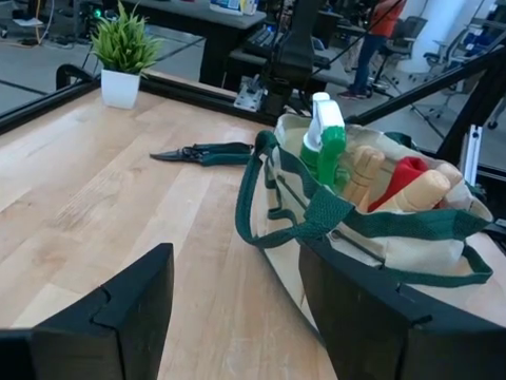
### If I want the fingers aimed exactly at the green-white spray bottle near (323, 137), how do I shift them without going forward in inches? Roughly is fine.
right 3 inches, then up 1 inch

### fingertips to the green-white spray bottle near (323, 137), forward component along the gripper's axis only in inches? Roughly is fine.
about 5 inches

